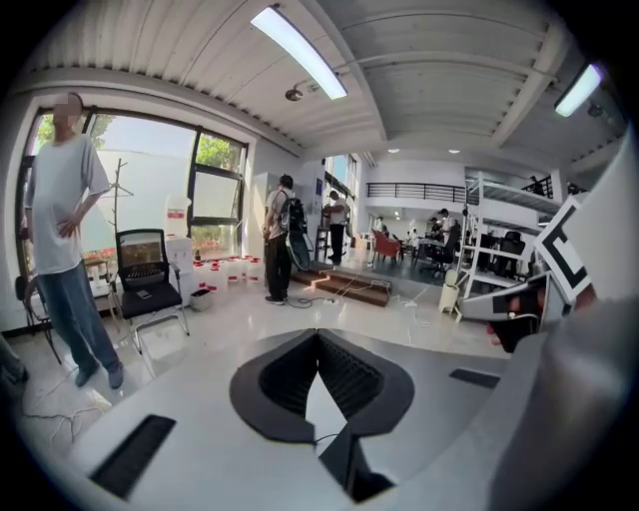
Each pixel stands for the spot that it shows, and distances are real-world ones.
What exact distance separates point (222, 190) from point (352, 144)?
8.270ft

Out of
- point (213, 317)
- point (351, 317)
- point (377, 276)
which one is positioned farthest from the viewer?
point (377, 276)

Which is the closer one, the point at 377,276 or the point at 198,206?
the point at 198,206

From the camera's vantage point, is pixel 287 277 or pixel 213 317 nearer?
pixel 213 317

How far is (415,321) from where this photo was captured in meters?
1.618

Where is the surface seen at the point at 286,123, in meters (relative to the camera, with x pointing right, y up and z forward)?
(-0.507, 2.411, 2.120)

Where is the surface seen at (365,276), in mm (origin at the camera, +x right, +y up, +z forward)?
(939, -342, 2660)

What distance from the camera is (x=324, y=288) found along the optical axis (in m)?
2.469

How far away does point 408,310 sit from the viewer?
1.894m

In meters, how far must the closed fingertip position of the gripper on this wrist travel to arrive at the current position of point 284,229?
1.672

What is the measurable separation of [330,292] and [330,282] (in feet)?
0.732

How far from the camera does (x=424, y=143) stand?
1.780m

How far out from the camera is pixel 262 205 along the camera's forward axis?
213.3 centimetres

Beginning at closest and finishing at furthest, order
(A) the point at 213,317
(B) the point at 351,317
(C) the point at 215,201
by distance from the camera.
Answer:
(A) the point at 213,317
(B) the point at 351,317
(C) the point at 215,201

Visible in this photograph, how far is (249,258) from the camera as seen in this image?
2224mm

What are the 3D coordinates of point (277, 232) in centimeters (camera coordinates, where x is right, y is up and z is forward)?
(-43.8, 30.8, 171.3)

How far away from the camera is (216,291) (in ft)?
5.659

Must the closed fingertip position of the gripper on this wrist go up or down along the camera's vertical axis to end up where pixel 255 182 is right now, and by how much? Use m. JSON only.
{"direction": "up", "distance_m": 1.296}

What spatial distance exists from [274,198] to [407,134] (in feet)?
8.188

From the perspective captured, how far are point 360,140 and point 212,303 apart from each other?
357.6 cm

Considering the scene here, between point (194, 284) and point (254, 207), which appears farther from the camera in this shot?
point (254, 207)

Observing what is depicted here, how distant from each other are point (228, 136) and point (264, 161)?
795 millimetres

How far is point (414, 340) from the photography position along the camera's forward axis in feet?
4.221

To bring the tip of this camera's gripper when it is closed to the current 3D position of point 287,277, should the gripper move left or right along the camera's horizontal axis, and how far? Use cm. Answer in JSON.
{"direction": "left", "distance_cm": 36.7}

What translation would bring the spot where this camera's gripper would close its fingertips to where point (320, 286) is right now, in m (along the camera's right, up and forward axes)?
(0.099, -0.430, 2.395)

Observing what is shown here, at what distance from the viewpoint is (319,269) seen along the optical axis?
293.3cm

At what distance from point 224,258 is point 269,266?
1043 millimetres
